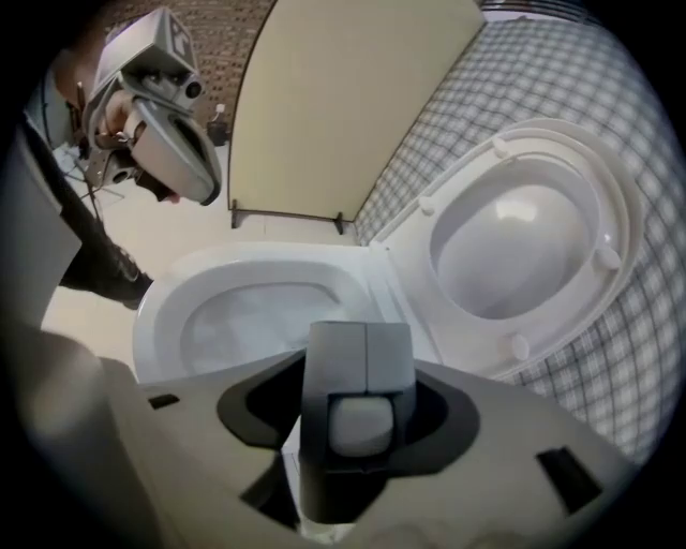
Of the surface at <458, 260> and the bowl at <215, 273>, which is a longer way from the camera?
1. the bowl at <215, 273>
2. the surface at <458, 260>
2. the surface at <458, 260>

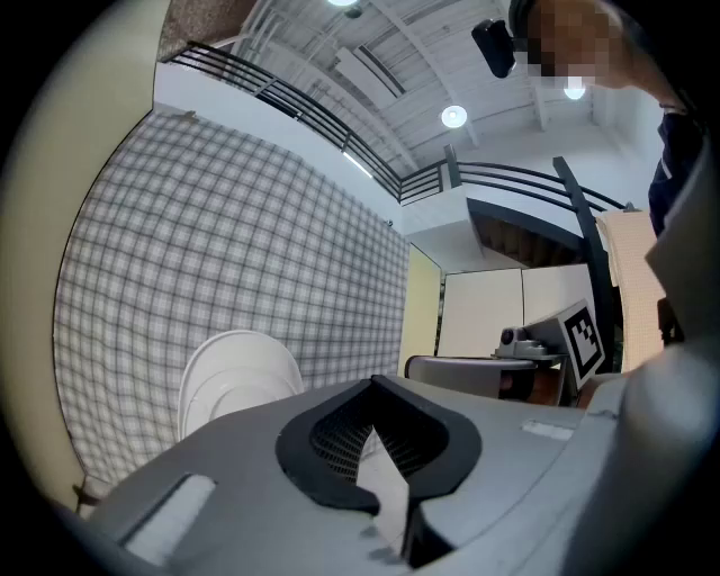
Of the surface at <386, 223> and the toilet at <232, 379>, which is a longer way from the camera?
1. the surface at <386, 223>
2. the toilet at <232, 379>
1. the surface at <386, 223>

